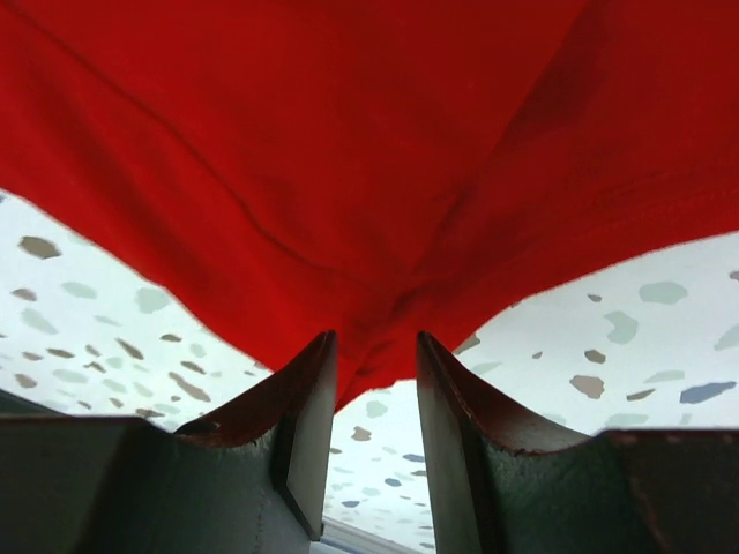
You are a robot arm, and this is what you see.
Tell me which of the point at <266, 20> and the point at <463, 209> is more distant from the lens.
the point at <463, 209>
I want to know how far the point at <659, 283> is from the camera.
14.1 cm
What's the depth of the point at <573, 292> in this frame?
15.0 cm
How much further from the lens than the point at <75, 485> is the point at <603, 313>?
12.5 cm
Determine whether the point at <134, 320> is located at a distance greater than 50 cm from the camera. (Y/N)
N
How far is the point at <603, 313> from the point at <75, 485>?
15.9 cm
